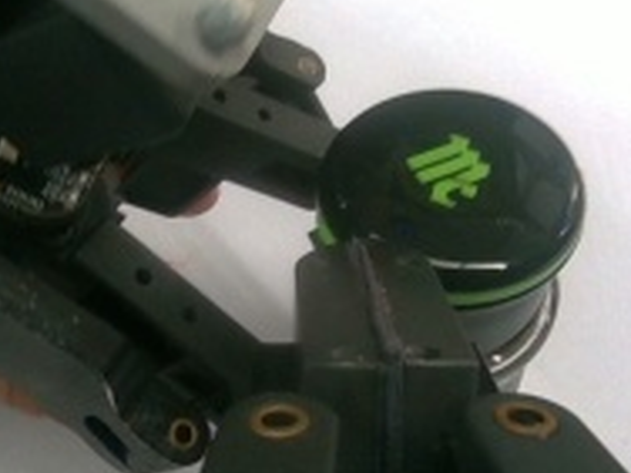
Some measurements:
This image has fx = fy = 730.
How far away from the viewer does the black lid near (454,189) sit (millimetres)? Answer: 111mm
Which is the more faraway one, the spot at pixel (391,283) or the spot at pixel (25,15)? Answer: the spot at pixel (391,283)
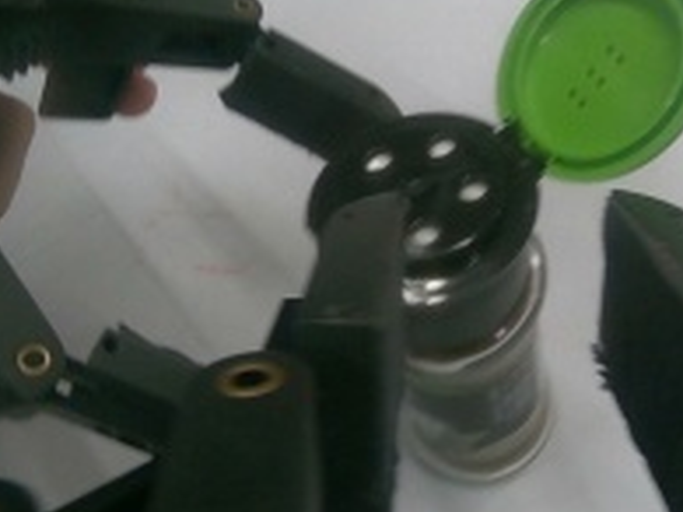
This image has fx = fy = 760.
How far away from the viewer does the spot at pixel (523,215) sit (millimetres)? Answer: 123mm
Which is the more faraway one, the spot at pixel (569,229) or the jar near (485,359)? Answer: the spot at pixel (569,229)
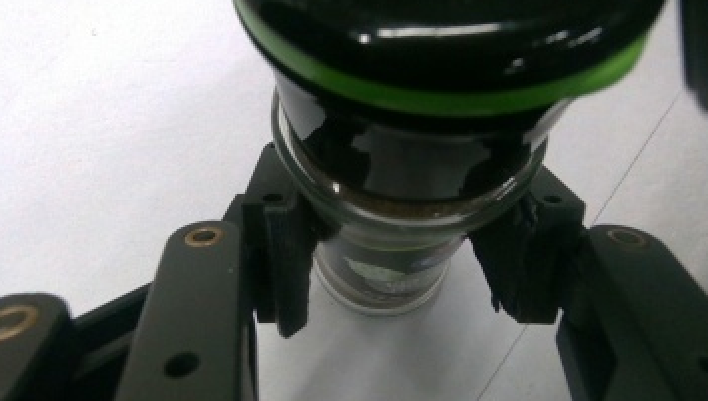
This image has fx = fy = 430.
How far away from the viewer does the spot at pixel (80,290) sit (millimetres)? Answer: 133mm
Which is the more faraway one, the spot at pixel (399,32) or the spot at pixel (206,116)? Answer: the spot at pixel (206,116)
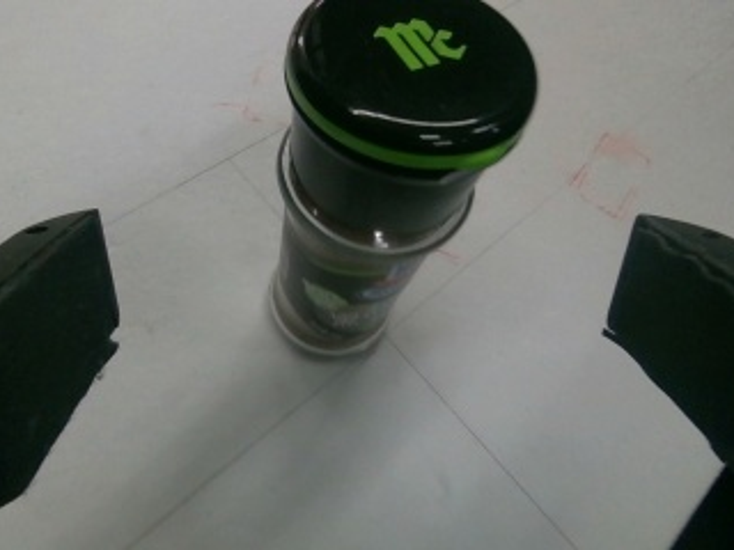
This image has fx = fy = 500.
How far away from the viewer does the spot at pixel (631,310) sit (millimetres)? Answer: 82mm
Which is the more faraway one, the jar near (384,184) or the spot at pixel (317,491)? Answer: the spot at pixel (317,491)
